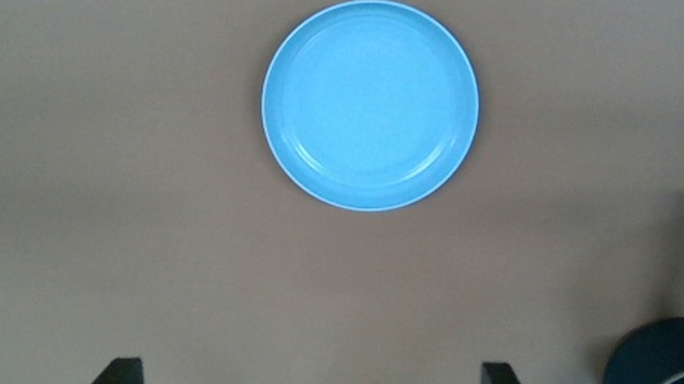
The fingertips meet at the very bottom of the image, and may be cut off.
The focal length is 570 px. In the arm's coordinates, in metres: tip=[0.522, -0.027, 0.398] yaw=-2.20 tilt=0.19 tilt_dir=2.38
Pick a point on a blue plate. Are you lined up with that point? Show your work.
Blue plate: at (370, 90)
Where the gripper would land: (349, 105)
Offset right in the picture ≈ 0.019 m
Offset up in the picture ≈ 0.014 m
Picture right, in the arm's axes = (cos(yaw), sin(yaw)) = (cos(-2.20), sin(-2.20)) = (-0.589, -0.808)
Picture up, in the arm's axes = (-sin(yaw), cos(yaw)) = (0.808, -0.589)
Move = offset right × picture right + offset up × picture up = 0.019 × (-0.589, -0.808) + 0.014 × (0.808, -0.589) = (0.000, -0.024) m
Target = tip + move = (0.522, -0.027) + (0.000, -0.024) = (0.522, -0.051) m
Distance to move = √(0.000² + (-0.024)²) = 0.024 m
Lined up (within 0.02 m)? 0.024 ≥ 0.02, so no
